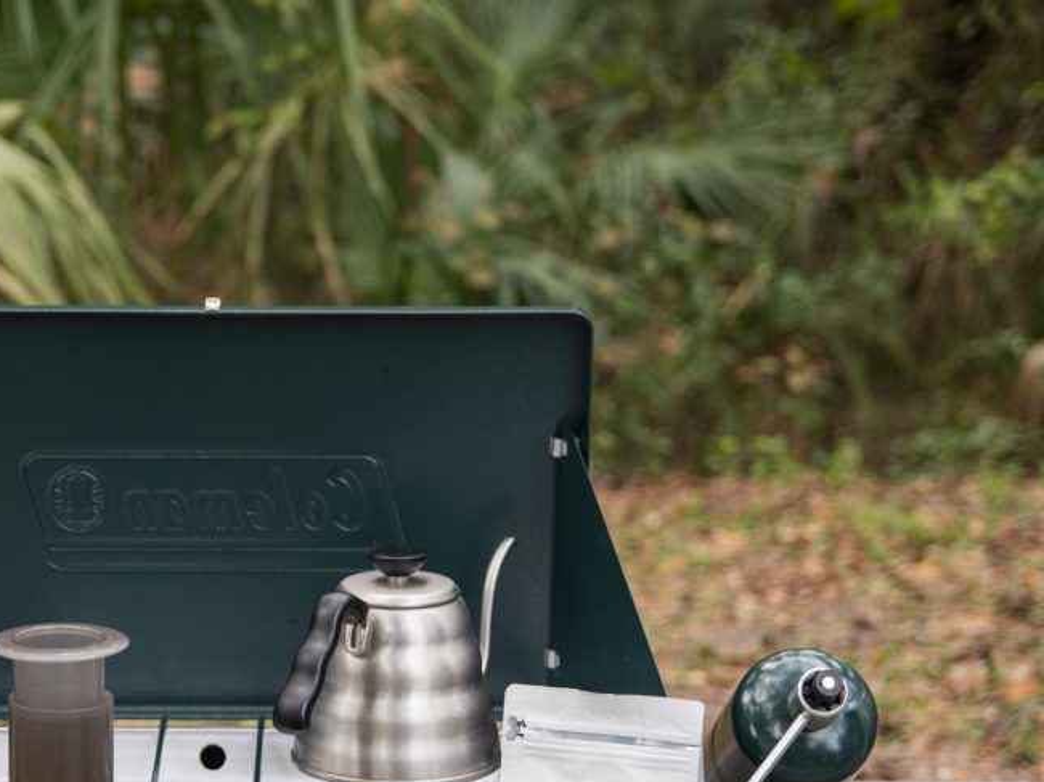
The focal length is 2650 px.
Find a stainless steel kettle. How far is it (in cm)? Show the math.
Pixel: (395, 680)
Opposite edges: (358, 781), (424, 554)
Size in pixels = sqrt((424 - 358)^2 + (781 - 554)^2) = 236 px
True size: about 15.3 cm
Distance = focal length * true size / size in pixels = 2650 * 15.3 / 236 = 171.8 cm
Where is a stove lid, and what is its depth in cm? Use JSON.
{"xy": [179, 505], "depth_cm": 191.9}
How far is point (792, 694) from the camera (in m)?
1.740
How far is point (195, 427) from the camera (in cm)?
190.2
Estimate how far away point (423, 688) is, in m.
1.715
